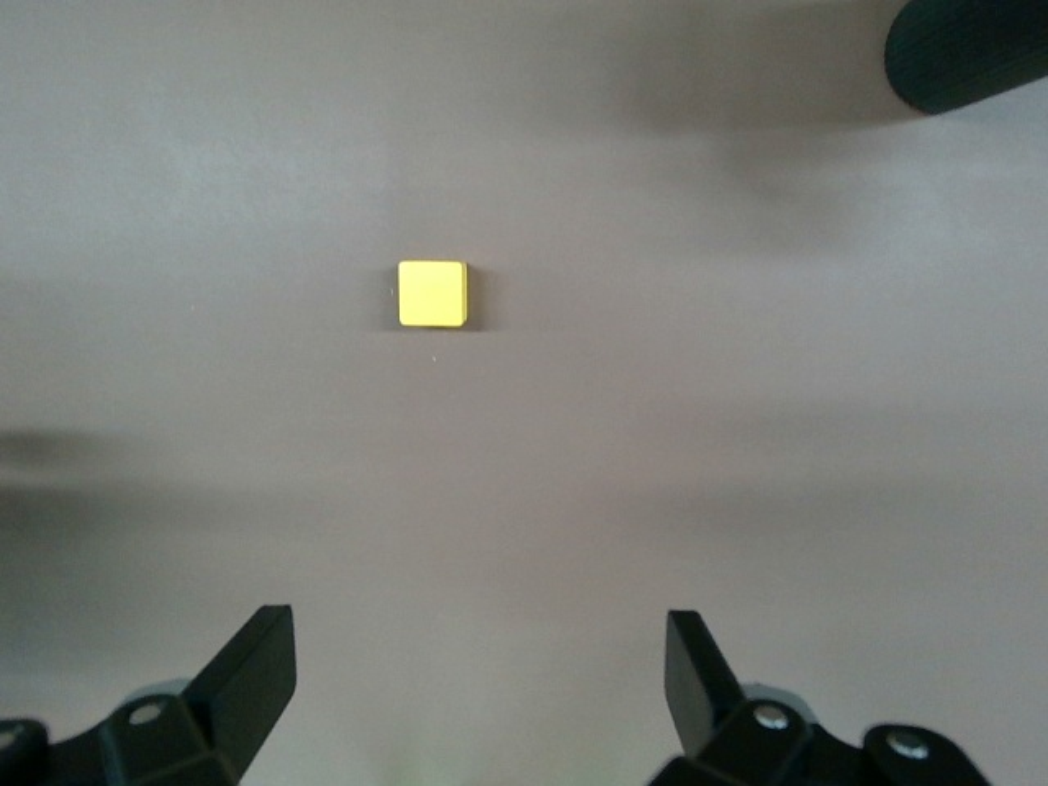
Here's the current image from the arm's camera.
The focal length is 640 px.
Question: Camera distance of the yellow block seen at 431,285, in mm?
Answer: 496 mm

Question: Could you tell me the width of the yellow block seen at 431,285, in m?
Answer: 0.051 m

